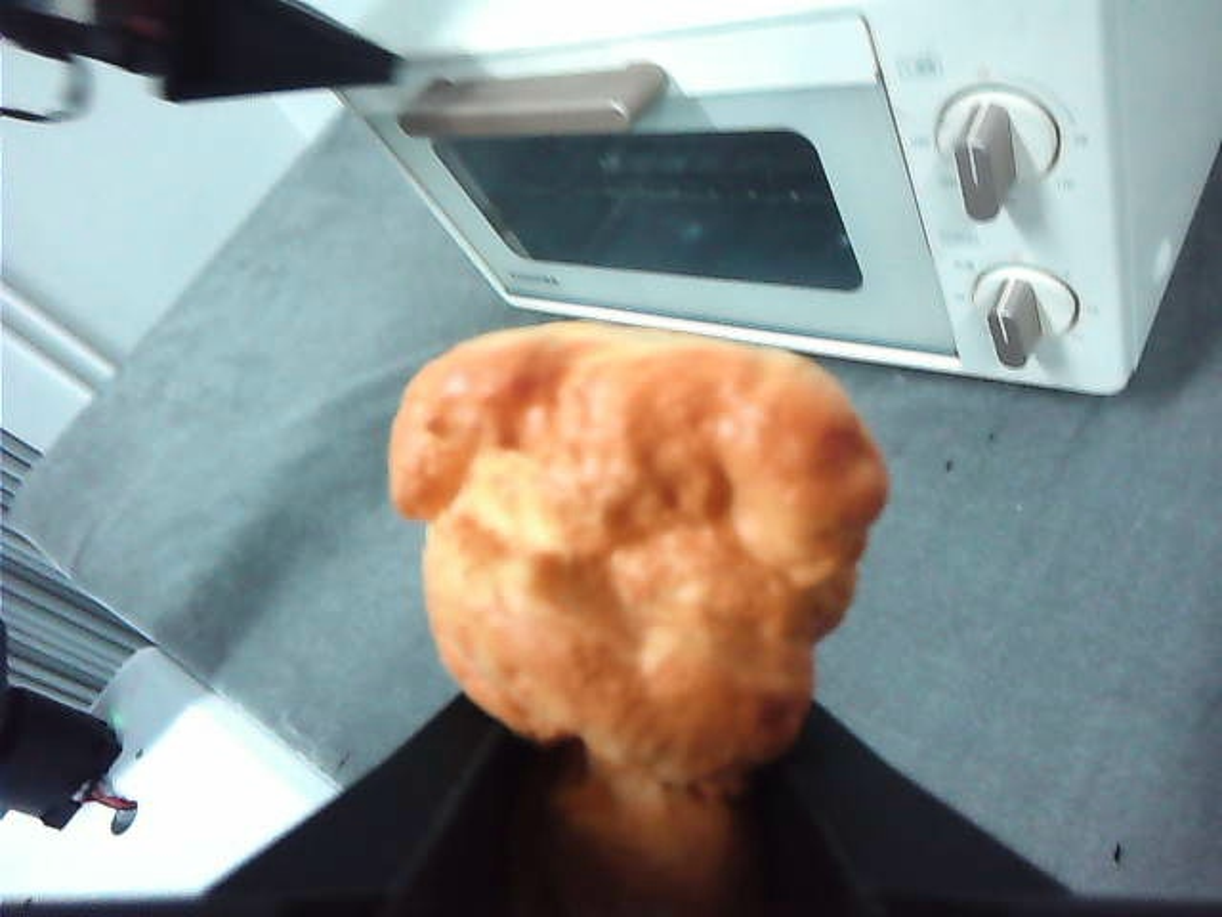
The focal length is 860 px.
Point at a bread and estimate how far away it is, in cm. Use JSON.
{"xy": [640, 545], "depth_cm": 8.0}
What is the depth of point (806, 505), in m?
0.08
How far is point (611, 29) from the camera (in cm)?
30.9
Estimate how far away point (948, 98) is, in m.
0.26
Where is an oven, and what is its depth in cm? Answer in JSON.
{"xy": [1127, 191], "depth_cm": 26.5}
